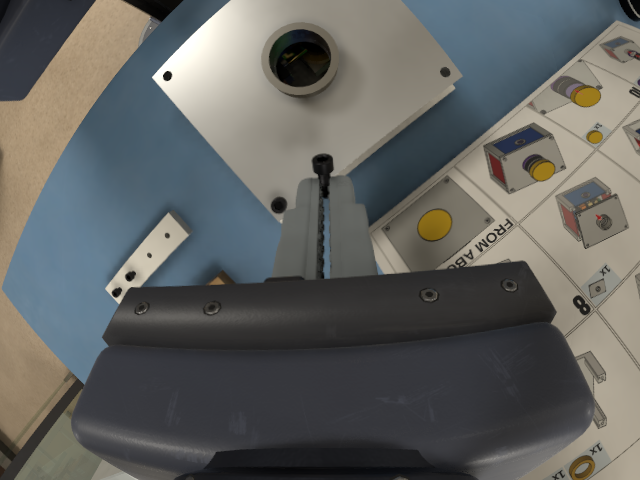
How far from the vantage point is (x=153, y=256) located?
0.315 metres

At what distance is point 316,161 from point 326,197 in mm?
21

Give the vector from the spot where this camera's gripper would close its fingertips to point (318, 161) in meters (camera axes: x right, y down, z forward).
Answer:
(-0.004, -0.014, -0.012)

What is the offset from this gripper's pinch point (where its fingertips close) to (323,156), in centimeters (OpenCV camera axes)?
(-0.2, -1.6, -1.3)

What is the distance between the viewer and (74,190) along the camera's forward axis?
0.305 metres

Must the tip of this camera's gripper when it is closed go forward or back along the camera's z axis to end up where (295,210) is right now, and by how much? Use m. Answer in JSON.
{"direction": "back", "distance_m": 0.031}

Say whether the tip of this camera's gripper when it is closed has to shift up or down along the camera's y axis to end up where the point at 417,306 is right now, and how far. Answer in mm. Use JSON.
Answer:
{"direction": "down", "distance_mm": 37}

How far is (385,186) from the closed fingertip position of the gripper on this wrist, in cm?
15.0

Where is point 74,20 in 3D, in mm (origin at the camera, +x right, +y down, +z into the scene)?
(-230, -206, 198)

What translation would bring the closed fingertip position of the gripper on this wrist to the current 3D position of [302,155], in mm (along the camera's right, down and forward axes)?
(-14, -28, 31)

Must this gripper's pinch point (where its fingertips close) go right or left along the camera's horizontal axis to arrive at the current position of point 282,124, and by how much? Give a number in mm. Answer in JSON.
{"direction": "left", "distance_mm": 26}

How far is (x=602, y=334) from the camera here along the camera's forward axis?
145 millimetres

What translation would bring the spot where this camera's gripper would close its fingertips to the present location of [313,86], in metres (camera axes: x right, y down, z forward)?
(-0.007, -0.060, 0.001)

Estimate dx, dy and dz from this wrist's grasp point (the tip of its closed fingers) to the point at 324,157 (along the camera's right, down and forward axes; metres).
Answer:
(-0.001, -0.016, -0.012)

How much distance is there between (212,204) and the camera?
30.8cm

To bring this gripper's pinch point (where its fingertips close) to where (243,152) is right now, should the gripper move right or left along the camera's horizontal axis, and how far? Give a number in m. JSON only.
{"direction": "left", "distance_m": 0.050}

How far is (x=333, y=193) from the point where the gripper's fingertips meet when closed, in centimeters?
2.1

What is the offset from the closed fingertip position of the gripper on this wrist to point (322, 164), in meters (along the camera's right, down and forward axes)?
(-0.002, -0.011, -0.018)
